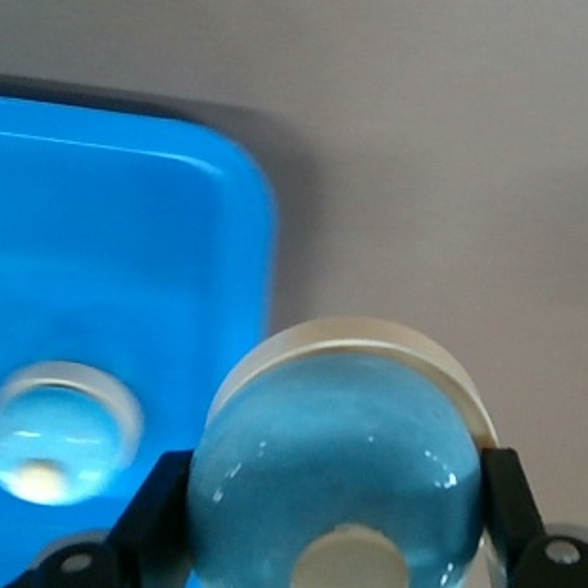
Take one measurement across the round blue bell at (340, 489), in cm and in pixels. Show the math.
Real size: about 5.5 cm
Endpoints: (191, 468), (482, 510)
Apparent size = sqrt((482 - 191)^2 + (510 - 468)^2) = 294 px
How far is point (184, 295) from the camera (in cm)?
31.8
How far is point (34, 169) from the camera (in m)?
0.293
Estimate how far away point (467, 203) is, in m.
0.305
